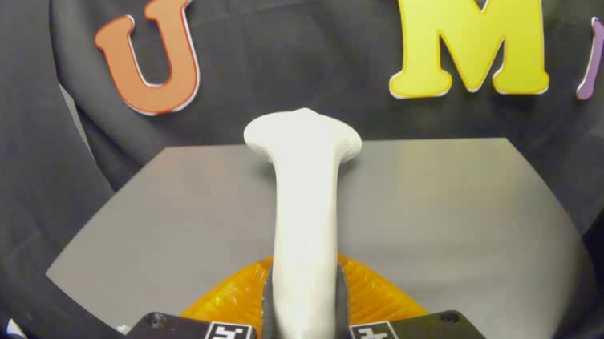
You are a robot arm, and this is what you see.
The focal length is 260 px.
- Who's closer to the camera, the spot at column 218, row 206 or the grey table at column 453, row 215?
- the grey table at column 453, row 215
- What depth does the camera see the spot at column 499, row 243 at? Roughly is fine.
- roughly 14 centimeters
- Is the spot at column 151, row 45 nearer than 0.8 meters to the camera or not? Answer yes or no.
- yes
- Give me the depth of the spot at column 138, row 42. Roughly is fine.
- roughly 38 centimeters
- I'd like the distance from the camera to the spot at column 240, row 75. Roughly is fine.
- roughly 42 centimeters
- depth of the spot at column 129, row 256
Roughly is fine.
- roughly 17 centimeters
